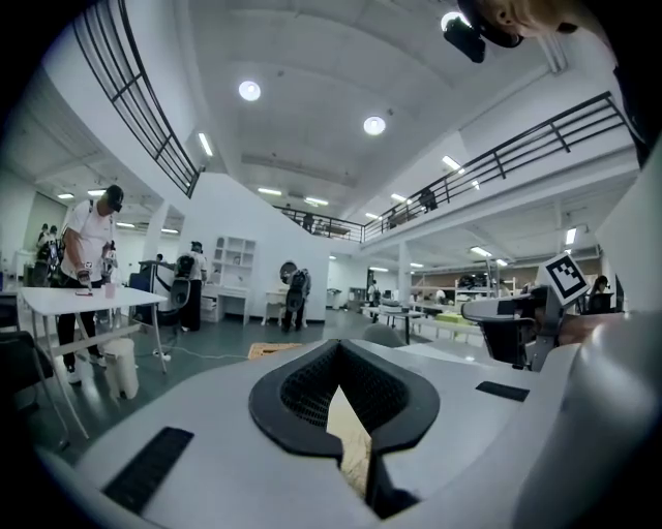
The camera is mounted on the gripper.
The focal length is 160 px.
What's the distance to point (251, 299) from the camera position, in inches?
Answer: About 130.8 inches.
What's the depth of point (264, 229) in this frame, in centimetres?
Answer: About 362.2 centimetres.
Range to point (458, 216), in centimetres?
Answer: About 250.6 centimetres.
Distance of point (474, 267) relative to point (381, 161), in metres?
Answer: About 4.991 metres.
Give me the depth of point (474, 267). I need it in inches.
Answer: About 93.6 inches.
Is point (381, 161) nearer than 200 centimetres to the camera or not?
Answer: No.
